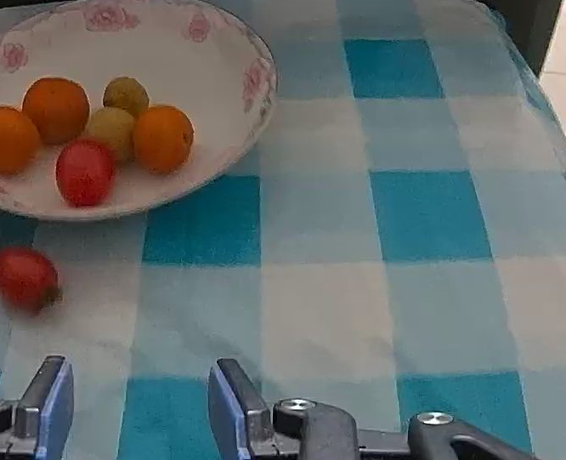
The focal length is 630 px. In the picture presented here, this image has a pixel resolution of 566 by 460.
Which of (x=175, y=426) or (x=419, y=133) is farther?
(x=419, y=133)

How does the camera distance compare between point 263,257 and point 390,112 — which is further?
point 390,112

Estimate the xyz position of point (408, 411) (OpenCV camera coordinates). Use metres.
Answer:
(0.053, 0.073, 0.248)

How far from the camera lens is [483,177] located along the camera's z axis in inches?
12.86

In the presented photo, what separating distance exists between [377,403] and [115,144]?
0.569 feet

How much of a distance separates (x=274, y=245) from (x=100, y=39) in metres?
0.181

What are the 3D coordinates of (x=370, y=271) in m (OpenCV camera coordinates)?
(0.040, 0.019, 0.290)

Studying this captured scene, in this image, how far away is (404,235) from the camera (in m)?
0.303

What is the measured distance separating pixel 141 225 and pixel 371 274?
0.113 m

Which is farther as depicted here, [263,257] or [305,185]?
[305,185]

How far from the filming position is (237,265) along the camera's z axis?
290mm

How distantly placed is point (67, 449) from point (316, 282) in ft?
0.425

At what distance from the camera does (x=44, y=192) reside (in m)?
0.302

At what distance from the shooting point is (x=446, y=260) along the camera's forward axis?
0.294 meters

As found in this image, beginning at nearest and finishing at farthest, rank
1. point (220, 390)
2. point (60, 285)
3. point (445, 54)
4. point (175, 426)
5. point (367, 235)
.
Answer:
point (220, 390) < point (175, 426) < point (60, 285) < point (367, 235) < point (445, 54)

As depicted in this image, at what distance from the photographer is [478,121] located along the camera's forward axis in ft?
1.159

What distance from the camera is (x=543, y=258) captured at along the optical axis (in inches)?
11.66

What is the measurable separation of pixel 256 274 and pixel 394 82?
0.516ft

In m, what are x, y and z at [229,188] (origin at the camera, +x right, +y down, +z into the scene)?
(-0.027, -0.021, 0.319)

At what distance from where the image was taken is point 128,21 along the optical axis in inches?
14.73

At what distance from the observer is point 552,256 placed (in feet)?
0.975

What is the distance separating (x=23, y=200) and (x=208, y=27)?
0.501ft

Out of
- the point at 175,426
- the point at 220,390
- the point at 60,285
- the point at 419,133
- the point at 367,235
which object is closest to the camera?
the point at 220,390
